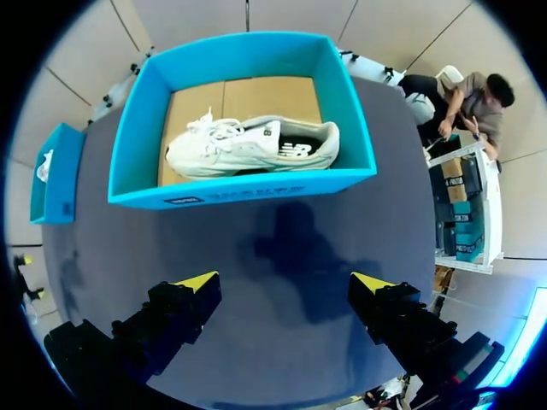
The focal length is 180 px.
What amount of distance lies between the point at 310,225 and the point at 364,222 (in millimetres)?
117

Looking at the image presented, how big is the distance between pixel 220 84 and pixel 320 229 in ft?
1.291

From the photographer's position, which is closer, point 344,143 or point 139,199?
point 139,199

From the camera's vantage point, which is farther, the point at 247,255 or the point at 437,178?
the point at 437,178

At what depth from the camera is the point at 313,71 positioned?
0.327 meters

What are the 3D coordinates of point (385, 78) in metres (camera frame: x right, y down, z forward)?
(1.066, -1.412, 1.315)

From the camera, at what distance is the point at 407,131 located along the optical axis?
0.384 metres

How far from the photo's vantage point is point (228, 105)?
12.85 inches

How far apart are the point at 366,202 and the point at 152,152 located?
45.1cm

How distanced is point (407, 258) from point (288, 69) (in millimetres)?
527

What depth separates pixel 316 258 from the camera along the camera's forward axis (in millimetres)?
329

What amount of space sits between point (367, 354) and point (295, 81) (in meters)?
0.712

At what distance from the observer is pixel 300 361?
1.008 feet

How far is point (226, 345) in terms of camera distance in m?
0.294

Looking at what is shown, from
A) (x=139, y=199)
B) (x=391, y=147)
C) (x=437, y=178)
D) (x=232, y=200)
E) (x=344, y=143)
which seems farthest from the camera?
(x=437, y=178)

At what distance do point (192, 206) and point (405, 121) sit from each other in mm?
582

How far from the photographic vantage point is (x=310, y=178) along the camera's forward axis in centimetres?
20.1

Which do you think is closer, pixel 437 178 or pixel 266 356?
pixel 266 356

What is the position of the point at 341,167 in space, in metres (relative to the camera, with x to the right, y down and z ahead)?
(0.096, -0.073, 0.293)

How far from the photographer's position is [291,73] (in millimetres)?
336

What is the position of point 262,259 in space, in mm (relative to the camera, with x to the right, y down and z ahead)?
(-41, 90, 319)

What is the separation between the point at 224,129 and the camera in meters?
0.230

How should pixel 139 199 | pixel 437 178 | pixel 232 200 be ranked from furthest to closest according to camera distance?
pixel 437 178 > pixel 232 200 > pixel 139 199
